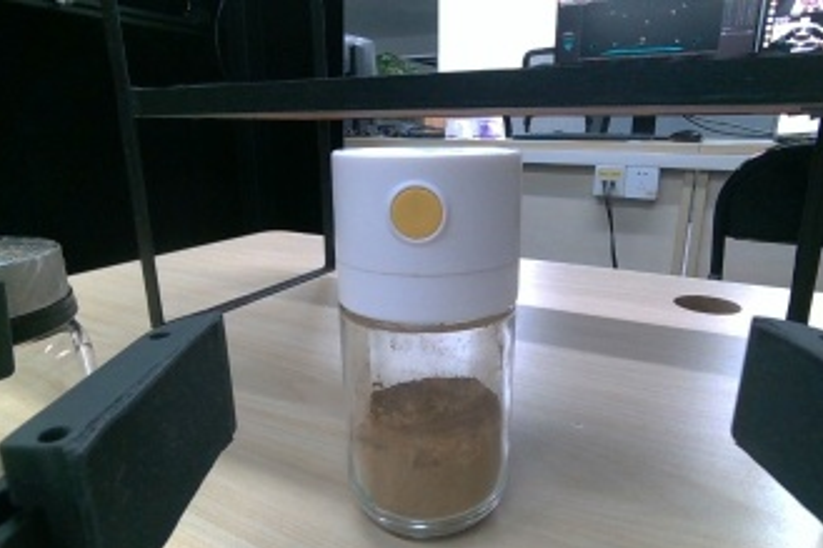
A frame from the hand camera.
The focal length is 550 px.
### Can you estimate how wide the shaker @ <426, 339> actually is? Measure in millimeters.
57 mm

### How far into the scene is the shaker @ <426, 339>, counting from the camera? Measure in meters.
0.166 m

